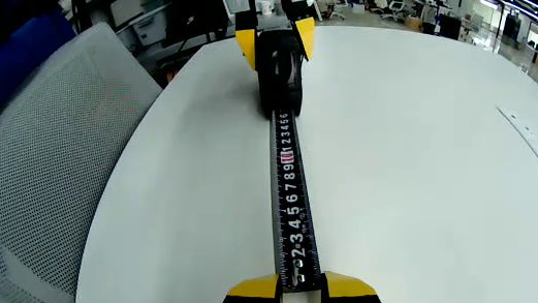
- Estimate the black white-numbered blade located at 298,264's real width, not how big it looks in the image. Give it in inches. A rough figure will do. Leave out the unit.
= 1
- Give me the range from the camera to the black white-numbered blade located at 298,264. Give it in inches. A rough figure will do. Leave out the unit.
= 5
